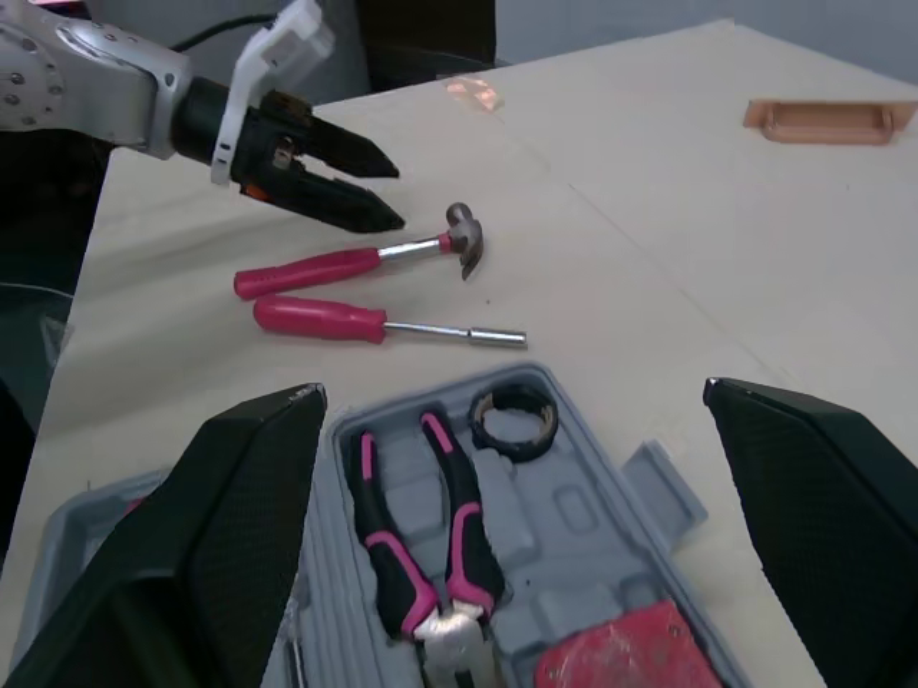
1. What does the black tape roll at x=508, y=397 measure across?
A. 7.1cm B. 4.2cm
B. 4.2cm
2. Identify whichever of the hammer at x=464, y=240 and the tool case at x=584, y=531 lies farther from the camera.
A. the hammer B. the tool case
A. the hammer
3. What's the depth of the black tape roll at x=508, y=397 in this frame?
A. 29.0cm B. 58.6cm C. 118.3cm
A. 29.0cm
